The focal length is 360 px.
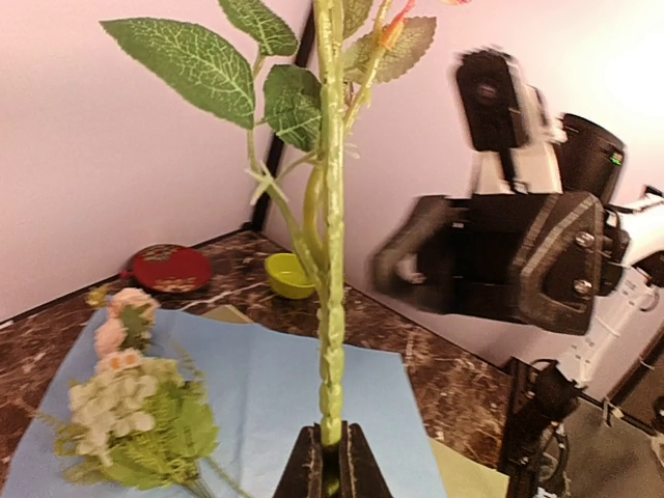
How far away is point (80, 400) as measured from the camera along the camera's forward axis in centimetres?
24.8

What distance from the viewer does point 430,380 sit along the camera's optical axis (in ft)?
1.922

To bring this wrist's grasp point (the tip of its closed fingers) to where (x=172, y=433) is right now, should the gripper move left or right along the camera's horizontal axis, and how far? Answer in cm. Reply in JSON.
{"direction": "left", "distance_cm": 15.3}

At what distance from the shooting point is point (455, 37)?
0.581 meters

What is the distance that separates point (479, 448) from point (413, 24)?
58.1cm

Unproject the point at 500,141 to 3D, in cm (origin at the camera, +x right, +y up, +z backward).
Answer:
(9.2, 5.7, -16.4)

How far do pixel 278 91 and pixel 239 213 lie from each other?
82.1 cm

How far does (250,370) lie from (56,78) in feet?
1.649

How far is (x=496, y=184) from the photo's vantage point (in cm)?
17.3

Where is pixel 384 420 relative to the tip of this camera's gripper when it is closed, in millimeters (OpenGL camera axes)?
(88, -197, -388)

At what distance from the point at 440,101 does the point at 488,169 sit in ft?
1.847

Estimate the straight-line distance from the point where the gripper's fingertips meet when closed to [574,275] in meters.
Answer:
0.125

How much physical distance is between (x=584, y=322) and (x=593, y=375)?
0.754 m

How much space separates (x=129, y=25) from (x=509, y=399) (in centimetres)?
74.3

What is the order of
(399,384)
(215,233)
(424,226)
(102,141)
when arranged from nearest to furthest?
(424,226) < (102,141) < (399,384) < (215,233)

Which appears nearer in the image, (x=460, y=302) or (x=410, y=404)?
(x=460, y=302)

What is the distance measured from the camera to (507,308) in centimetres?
16.7

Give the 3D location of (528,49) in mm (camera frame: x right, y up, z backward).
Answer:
(385, 376, -516)

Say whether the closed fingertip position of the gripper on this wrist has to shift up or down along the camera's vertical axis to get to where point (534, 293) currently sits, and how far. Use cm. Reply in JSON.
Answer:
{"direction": "up", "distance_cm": 4.0}

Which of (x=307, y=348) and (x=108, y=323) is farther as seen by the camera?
(x=307, y=348)

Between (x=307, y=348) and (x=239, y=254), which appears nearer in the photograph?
(x=307, y=348)

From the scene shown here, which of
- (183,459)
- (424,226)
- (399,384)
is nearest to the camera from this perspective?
(424,226)

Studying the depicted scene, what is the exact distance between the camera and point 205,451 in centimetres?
32.6

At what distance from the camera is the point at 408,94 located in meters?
0.683

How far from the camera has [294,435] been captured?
41.9 centimetres

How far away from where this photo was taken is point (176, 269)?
64.2 centimetres

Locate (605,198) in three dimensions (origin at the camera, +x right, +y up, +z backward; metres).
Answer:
(0.206, 0.038, -0.201)
